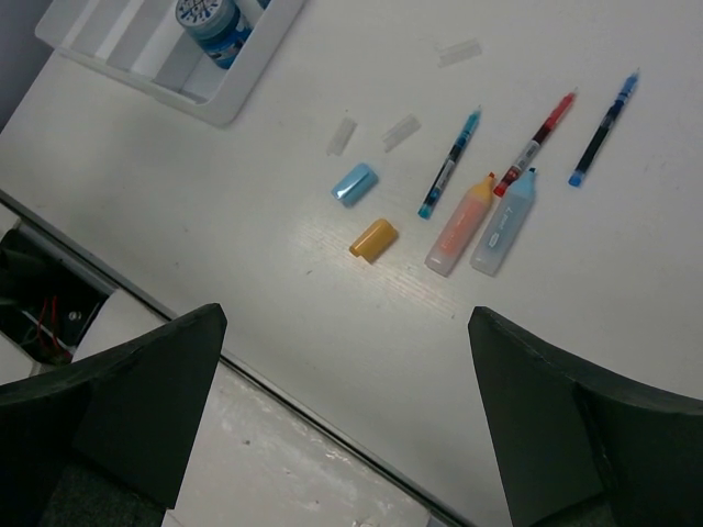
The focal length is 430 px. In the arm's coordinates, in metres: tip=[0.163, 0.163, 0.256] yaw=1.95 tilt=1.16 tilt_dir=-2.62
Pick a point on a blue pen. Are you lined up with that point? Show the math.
Blue pen: pixel (462, 142)
Where the gripper would land if lowered vertically: (442, 353)
Offset right in the image ≈ 0.028 m
Offset up in the image ≈ 0.195 m
Image right, in the arm's axes = (cos(yaw), sin(yaw)) = (cos(1.95), sin(1.95)) = (-0.370, 0.929)
Image up, in the arm's axes = (-sin(yaw), cos(yaw)) = (-0.929, -0.370)
Move = offset right × image right + offset up × image up = 0.028 × (-0.370, 0.929) + 0.195 × (-0.929, -0.370) = (-0.192, -0.046) m
Goal = tip + move = (0.163, 0.163) + (-0.192, -0.046) = (-0.029, 0.117) m
Length of the move = √((-0.192)² + (-0.046)²) = 0.197 m
Lined up (within 0.02 m)? 0.197 ≥ 0.02, so no
